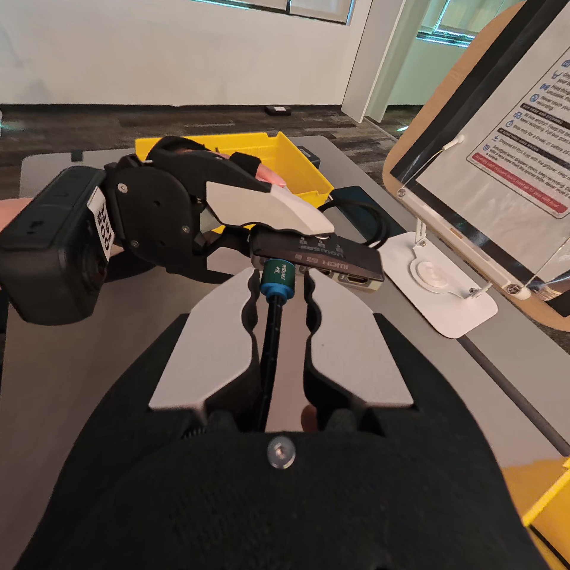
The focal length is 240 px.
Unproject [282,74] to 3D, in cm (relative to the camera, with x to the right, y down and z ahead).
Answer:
(-3.0, -224.9, 255.0)

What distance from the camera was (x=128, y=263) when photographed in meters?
0.366

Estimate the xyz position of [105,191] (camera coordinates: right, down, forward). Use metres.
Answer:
(-0.118, -0.061, 0.157)

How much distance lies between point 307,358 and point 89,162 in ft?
2.202

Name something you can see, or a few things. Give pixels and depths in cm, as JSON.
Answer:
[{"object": "table", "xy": [92, 354], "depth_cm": 29.5}, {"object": "switch", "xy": [321, 256], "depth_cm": 16.4}]

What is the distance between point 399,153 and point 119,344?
0.493 meters

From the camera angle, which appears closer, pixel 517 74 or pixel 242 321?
pixel 242 321

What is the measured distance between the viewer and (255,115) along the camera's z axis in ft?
8.559

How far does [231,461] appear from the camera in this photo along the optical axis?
1.92 inches

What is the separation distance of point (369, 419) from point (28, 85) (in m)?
3.066

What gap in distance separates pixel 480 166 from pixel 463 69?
13.2 cm

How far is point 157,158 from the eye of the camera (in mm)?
143

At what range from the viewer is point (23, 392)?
0.859 feet

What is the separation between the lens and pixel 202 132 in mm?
2173

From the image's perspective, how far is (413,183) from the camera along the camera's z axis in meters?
0.363

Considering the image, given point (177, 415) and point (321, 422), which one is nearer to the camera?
point (177, 415)

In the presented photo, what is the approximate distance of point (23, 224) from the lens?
99 millimetres

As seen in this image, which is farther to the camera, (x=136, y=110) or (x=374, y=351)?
(x=136, y=110)
